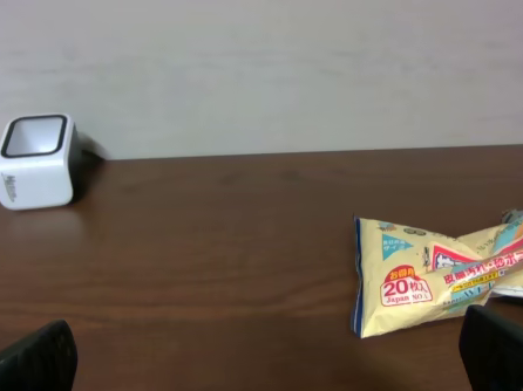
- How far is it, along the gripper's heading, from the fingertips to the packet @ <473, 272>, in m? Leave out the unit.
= 0.165
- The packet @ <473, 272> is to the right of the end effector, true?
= Yes
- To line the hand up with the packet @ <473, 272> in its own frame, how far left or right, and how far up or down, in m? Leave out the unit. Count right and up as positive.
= [0.158, -0.088]
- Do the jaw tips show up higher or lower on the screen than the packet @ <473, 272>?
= Lower
